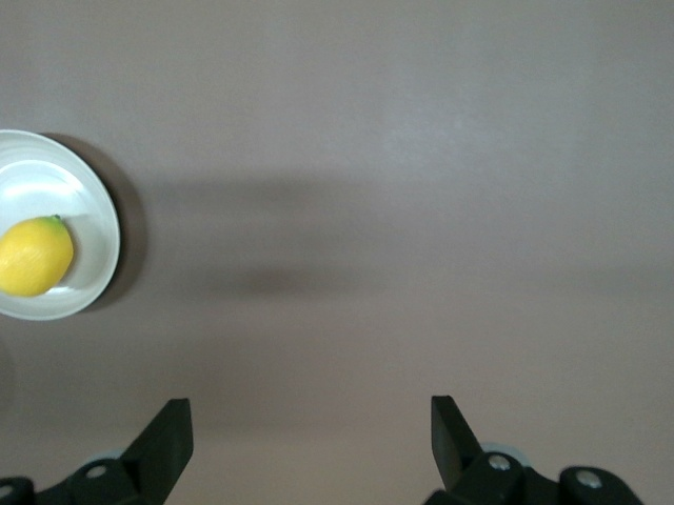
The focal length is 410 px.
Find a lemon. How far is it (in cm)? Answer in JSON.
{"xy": [35, 256], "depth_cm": 39.3}
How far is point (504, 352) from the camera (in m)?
0.451
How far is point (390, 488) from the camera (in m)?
0.491
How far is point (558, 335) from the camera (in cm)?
44.5
